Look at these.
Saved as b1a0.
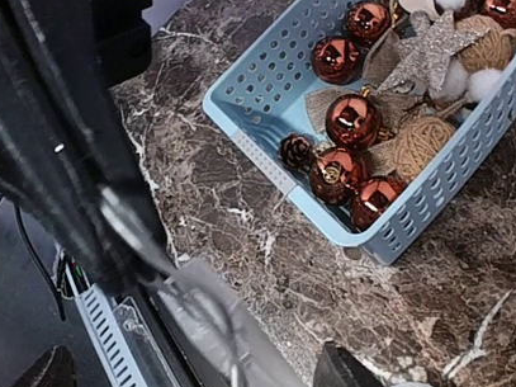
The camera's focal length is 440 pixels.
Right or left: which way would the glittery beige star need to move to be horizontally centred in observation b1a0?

left

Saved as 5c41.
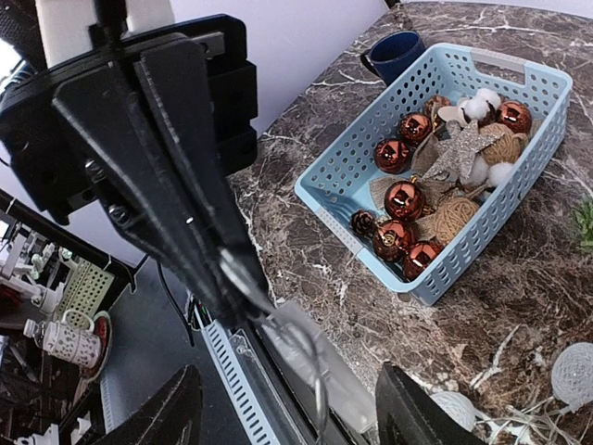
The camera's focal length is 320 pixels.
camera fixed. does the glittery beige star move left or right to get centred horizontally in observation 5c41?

left

